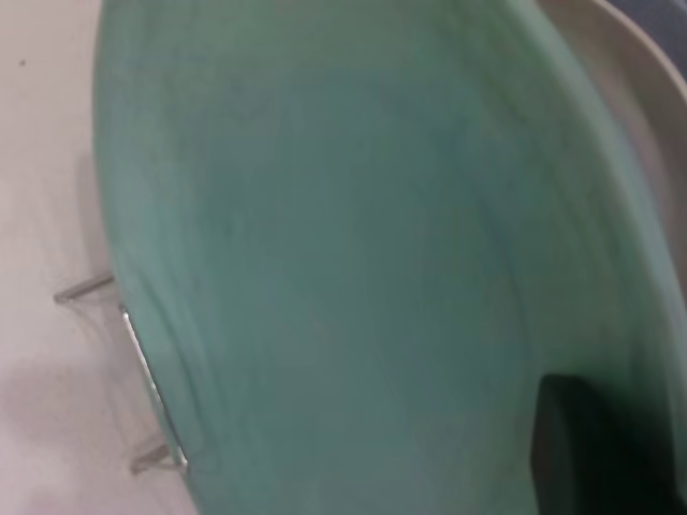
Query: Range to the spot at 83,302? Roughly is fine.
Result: Close to 31 cm.
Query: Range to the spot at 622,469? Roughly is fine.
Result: Close to 9 cm.
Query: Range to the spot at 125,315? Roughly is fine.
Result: Close to 31 cm.
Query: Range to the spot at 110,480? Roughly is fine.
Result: Close to 31 cm.
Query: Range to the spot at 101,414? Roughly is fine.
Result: Close to 31 cm.
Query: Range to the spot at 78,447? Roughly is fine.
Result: Close to 30 cm.
